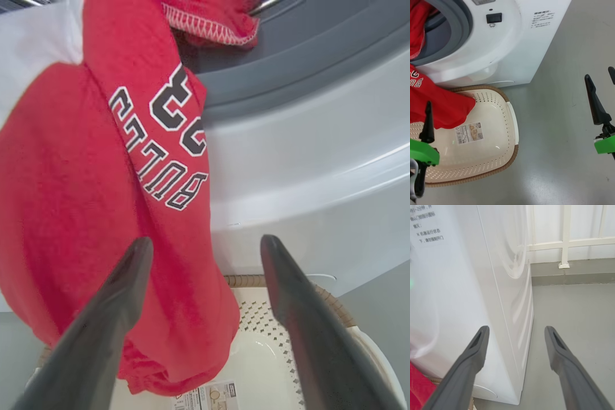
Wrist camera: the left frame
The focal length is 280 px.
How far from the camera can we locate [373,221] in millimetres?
222

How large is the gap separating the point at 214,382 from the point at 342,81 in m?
0.360

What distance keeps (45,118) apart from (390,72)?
165 mm

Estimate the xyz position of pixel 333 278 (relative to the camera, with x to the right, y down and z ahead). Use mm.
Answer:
(158, 92, 336)

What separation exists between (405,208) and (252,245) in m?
0.120

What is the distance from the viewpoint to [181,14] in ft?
0.406

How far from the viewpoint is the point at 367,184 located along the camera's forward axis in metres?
0.184

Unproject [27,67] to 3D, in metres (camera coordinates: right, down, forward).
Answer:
(-0.075, -0.058, 0.118)

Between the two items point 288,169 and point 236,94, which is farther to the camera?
point 288,169

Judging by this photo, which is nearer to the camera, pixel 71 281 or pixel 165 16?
pixel 165 16

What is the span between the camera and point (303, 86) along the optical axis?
0.456ft

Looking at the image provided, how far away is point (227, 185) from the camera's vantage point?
0.196 metres

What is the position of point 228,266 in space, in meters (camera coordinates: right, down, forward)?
(0.023, 0.062, 0.271)

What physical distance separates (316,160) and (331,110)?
0.037 meters

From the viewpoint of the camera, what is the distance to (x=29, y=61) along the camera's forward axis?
0.118 metres

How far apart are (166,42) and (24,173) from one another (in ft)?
0.289

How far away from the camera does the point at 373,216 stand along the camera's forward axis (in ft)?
0.701

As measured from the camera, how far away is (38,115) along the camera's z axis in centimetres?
12.2

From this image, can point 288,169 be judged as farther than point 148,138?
Yes

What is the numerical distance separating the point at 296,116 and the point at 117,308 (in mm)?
135

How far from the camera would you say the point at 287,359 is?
1.186 ft
